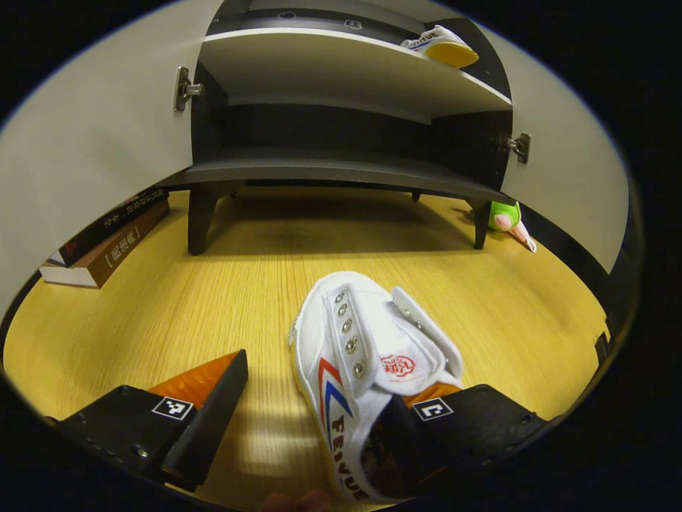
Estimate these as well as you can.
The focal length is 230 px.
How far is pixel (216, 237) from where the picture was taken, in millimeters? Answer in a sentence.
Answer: Looking through the camera, pixel (216, 237) is about 319 mm away.
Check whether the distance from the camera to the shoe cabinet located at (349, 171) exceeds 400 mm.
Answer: No.
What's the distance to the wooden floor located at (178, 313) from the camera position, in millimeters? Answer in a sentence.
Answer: Relative to the camera, the wooden floor located at (178, 313) sits at a depth of 186 mm.
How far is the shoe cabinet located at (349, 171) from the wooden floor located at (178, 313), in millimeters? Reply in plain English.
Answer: Straight-line distance, the shoe cabinet located at (349, 171) to the wooden floor located at (178, 313): 263 mm.
